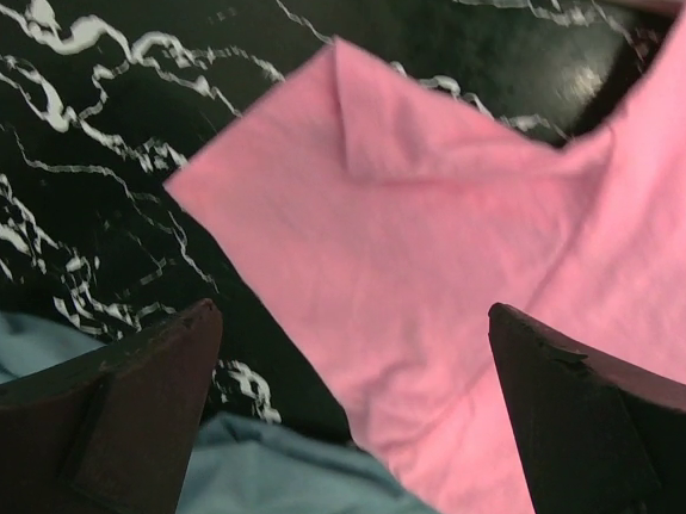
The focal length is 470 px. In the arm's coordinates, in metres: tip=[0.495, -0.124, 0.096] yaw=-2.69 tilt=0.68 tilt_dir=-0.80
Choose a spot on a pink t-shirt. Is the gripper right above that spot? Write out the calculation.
Pink t-shirt: pixel (377, 209)
Going straight down, the gripper lands at: (397, 259)
Offset right in the picture ≈ -0.010 m
Offset up in the picture ≈ 0.024 m
Picture right, in the arm's axes = (cos(yaw), sin(yaw)) = (cos(-2.69), sin(-2.69)) = (-0.900, -0.436)
Picture up, in the arm's axes = (-sin(yaw), cos(yaw)) = (0.436, -0.900)
Move = offset right × picture right + offset up × picture up = -0.010 × (-0.900, -0.436) + 0.024 × (0.436, -0.900) = (0.019, -0.017) m
New position = tip + move = (0.495, -0.124) + (0.019, -0.017) = (0.514, -0.141) m
Length of the move = √(0.019² + (-0.017)²) = 0.025 m
Lined up (within 0.02 m)? 0.025 ≥ 0.02, so no
